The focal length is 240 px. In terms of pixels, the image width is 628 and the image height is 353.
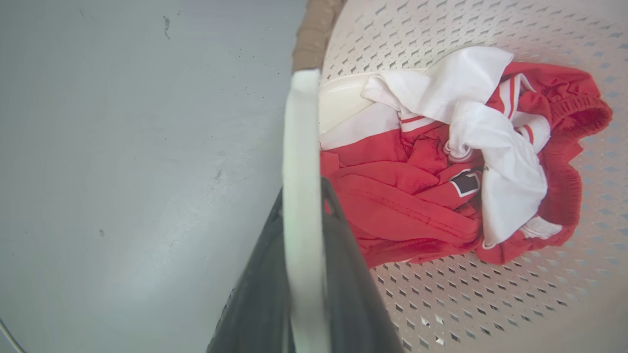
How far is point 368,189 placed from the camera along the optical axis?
0.716 feet

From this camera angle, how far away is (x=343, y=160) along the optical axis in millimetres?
251
